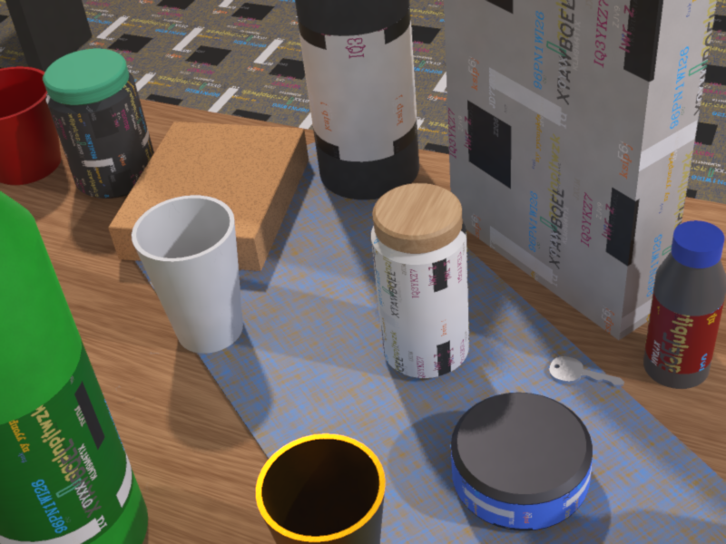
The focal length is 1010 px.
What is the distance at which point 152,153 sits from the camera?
902 mm

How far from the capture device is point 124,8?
8.520 ft

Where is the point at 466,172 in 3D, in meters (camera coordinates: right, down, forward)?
(0.079, -0.076, 0.781)

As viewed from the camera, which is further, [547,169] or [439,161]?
[439,161]

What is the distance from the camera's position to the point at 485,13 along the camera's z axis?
67.0cm

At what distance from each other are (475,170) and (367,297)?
127 mm

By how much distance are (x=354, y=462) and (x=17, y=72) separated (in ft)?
1.820

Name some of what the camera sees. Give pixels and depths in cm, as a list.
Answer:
- jar [99, 121]: 83.6 cm
- key [576, 371]: 69.2 cm
- cup [197, 278]: 68.1 cm
- can [521, 461]: 60.1 cm

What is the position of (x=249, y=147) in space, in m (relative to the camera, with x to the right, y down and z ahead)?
(-0.098, -0.107, 0.870)

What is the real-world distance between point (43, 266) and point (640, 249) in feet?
1.252

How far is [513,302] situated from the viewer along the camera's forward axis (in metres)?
0.751

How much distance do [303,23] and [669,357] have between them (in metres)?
0.363

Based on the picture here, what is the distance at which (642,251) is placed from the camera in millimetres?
671

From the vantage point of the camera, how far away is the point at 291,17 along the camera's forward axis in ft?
8.146

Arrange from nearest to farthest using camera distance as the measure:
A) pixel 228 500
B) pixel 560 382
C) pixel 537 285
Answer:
1. pixel 228 500
2. pixel 560 382
3. pixel 537 285

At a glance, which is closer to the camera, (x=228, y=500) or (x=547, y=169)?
(x=228, y=500)

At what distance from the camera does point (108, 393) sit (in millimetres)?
722

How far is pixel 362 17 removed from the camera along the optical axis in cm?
74.5
